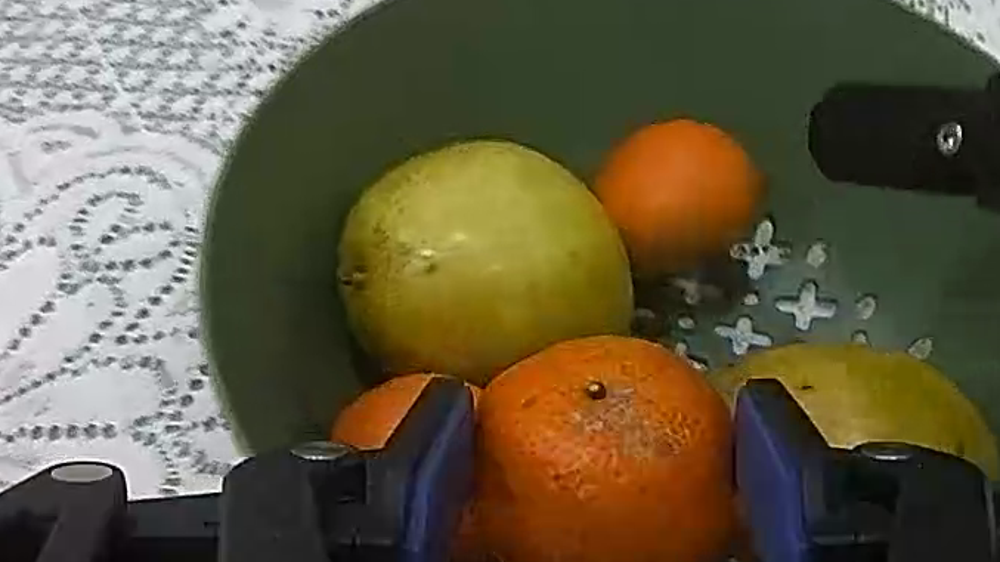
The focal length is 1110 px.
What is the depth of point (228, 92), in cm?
35.3
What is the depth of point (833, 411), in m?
0.216
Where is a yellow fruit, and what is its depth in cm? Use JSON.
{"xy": [474, 253], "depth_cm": 23.6}
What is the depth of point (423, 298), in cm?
23.2
